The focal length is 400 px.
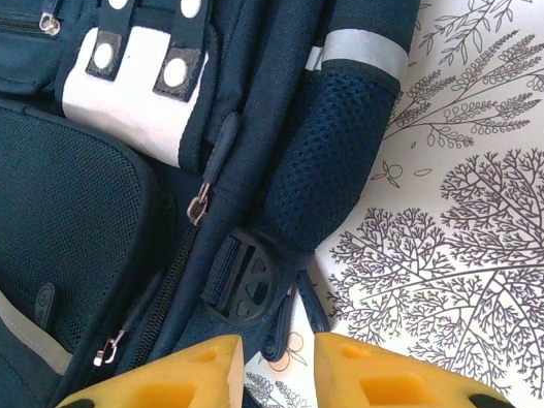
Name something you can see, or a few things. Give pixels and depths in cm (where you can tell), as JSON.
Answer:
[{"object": "mesh side pocket", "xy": [327, 158]}, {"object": "black plastic buckle", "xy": [245, 287], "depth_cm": 14.4}]

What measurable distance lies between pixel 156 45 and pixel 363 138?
115 millimetres

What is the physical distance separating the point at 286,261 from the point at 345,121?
0.052 meters

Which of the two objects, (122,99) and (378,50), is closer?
(378,50)

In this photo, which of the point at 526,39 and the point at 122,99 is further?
the point at 122,99

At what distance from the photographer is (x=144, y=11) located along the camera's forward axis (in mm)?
201

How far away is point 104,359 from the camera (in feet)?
0.566

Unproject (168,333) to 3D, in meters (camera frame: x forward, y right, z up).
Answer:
(0.162, -0.041, -0.052)

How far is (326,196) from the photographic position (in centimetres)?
13.9

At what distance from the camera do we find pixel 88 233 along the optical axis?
18.6 centimetres

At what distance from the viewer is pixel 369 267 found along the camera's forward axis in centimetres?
16.0

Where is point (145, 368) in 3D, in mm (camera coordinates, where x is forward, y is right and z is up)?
(74, -23, -30)

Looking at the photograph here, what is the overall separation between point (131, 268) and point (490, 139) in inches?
5.91

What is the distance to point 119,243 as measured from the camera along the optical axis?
0.176 meters

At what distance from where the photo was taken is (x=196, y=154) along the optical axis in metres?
0.171

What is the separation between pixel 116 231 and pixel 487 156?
6.03 inches

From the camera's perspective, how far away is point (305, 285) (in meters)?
0.169
